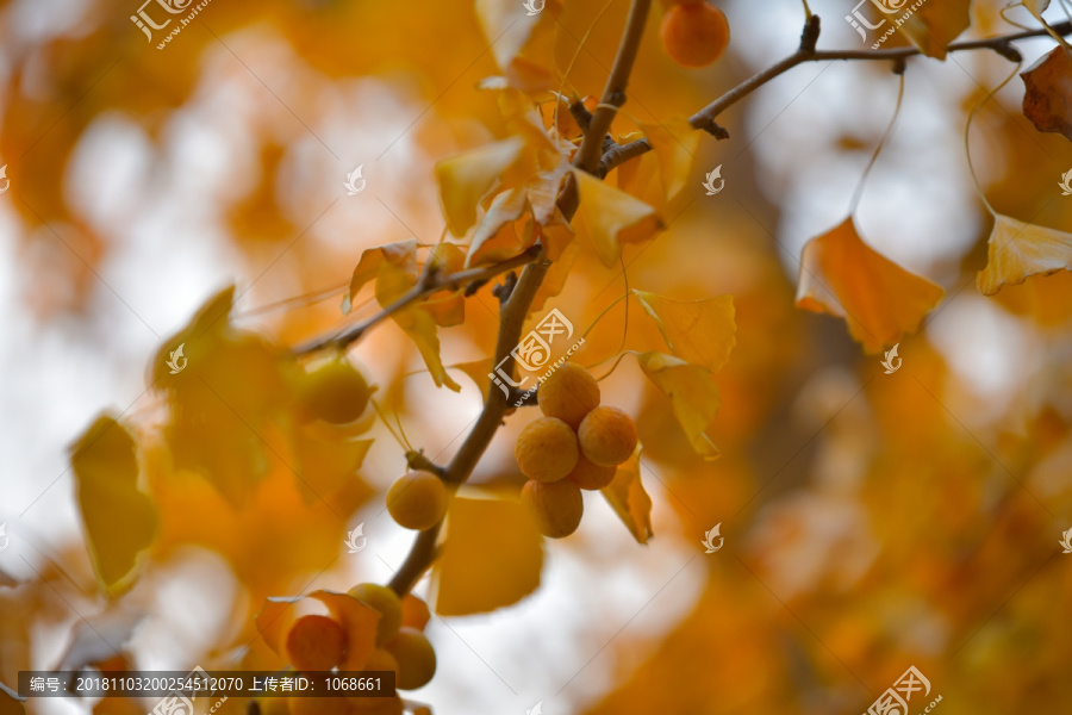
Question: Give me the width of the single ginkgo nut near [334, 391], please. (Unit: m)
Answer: about 0.023 m

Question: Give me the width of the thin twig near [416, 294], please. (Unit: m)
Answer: about 0.004 m

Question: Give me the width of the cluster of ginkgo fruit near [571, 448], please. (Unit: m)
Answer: about 0.040 m

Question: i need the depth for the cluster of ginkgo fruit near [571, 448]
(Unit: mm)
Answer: about 391 mm

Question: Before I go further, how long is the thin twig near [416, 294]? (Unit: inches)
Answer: about 3.5 in

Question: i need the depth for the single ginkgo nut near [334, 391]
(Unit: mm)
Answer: about 388 mm

